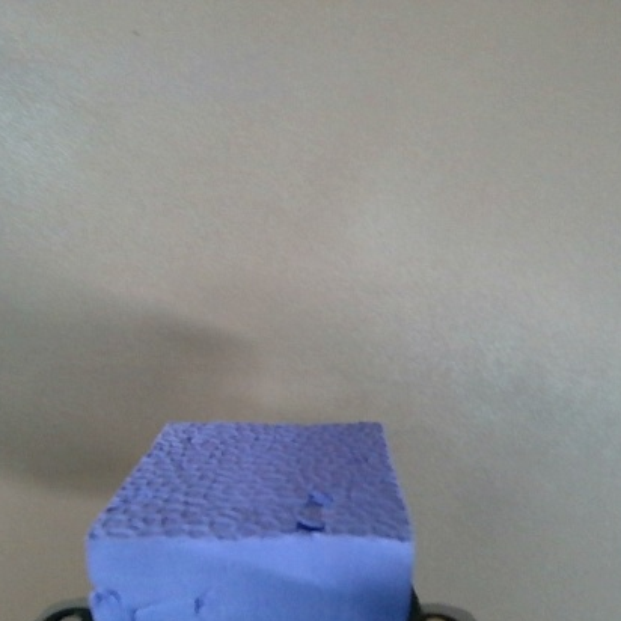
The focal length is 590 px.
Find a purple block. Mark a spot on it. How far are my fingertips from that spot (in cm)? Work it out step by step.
Where the fingertips would meet: pixel (268, 589), depth: about 16.4 cm
Purple block: pixel (250, 553), depth: about 10.4 cm
Forward = object depth - fingertip depth = 10.4 - 16.4 = -6.0 cm
Right of the fingertips: about 0.1 cm
Down from the fingertips: about -2.9 cm
Distance = sqrt(forward^2 + right^2 + down^2) = sqrt((-6.0)^2 + 0.1^2 + (-2.9)^2) = 6.7 cm
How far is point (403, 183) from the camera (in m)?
0.22
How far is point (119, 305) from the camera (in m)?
0.22
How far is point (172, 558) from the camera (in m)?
0.10
